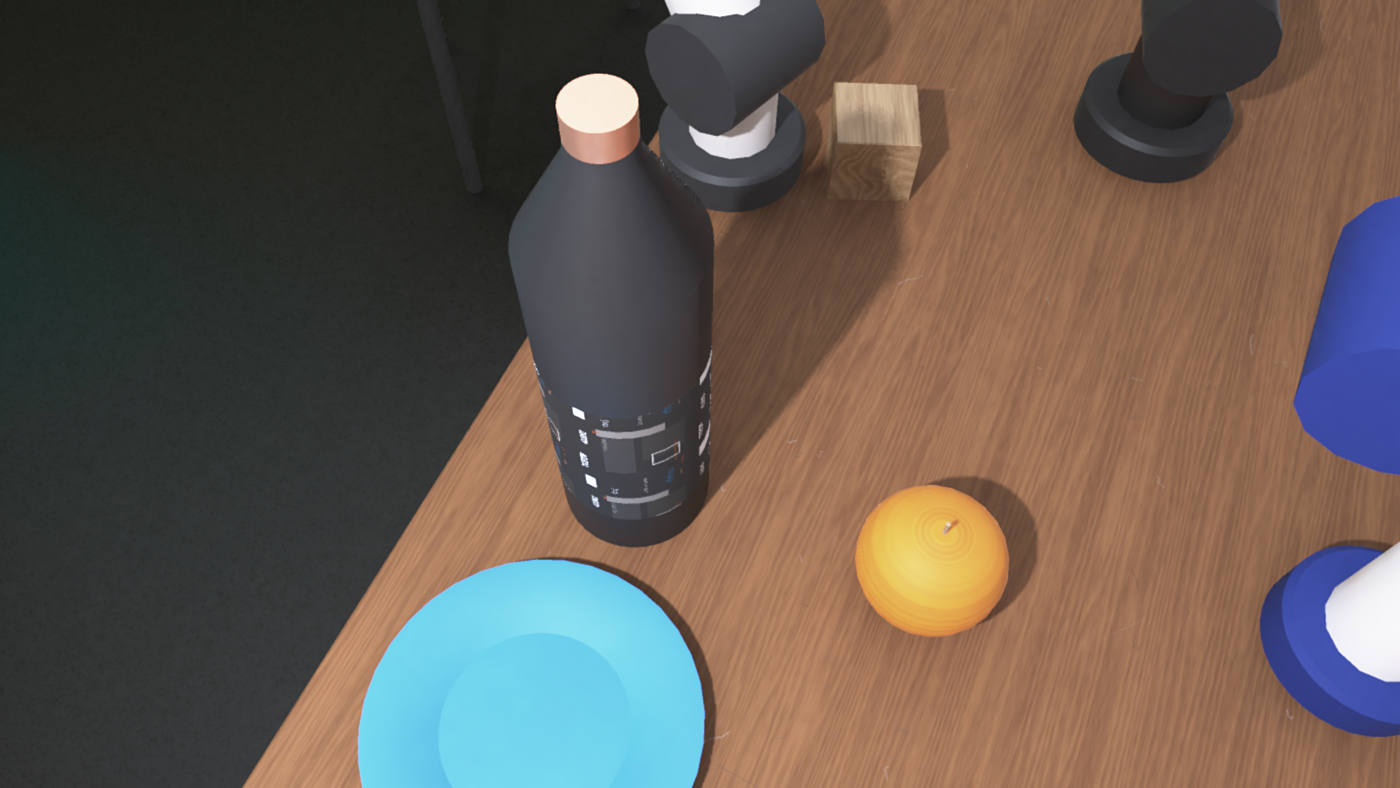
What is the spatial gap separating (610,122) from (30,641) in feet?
4.775

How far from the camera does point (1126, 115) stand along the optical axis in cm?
77.5

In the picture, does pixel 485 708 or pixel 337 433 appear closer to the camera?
pixel 485 708

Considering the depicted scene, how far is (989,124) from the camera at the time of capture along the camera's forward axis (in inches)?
32.20

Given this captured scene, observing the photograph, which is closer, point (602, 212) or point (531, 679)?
point (602, 212)

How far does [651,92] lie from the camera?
2.007 metres

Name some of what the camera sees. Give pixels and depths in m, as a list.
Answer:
- cube [873, 141]: 0.731 m

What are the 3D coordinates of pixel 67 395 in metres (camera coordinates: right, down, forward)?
(-0.972, 0.002, 1.670)

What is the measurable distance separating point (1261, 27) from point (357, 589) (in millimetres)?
1277

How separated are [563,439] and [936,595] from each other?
20.8 cm

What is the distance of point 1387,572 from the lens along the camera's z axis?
1.750ft

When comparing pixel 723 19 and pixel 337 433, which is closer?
pixel 723 19

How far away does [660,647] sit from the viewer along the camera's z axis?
0.598m

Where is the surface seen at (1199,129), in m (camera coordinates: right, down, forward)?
(0.353, -0.187, 0.768)

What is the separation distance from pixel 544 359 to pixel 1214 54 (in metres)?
0.490

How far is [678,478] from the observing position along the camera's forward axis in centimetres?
58.3

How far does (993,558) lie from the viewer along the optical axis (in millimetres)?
567

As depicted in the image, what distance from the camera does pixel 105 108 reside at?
6.502ft
